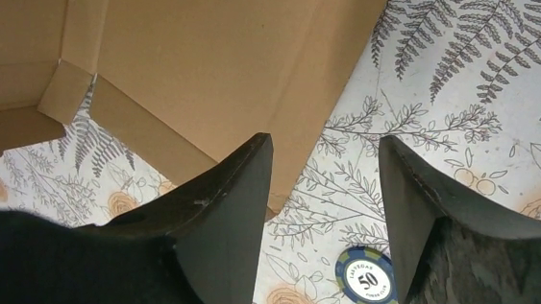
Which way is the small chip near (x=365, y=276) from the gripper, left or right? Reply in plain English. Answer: Going by the photo, right.
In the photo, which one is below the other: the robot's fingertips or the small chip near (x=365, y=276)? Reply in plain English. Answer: In the photo, the small chip near (x=365, y=276) is below the robot's fingertips.
